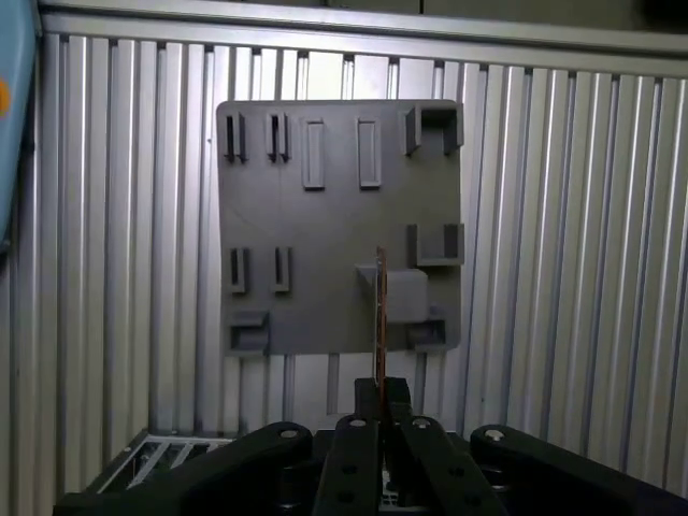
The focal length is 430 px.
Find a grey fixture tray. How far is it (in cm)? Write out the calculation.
Position in the image: (326, 182)
Edge pixels: (339, 101), (342, 351)
Size in pixels = √((342 - 339)² + (351 - 101)²) = 250 px
Actual size ≈ 21.4 cm
Depth = focal length × actual size / size in pixels = 430 × 21.4 / 250 = 36.8 cm
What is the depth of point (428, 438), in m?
0.107
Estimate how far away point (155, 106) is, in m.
0.358
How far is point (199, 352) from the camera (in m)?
0.371
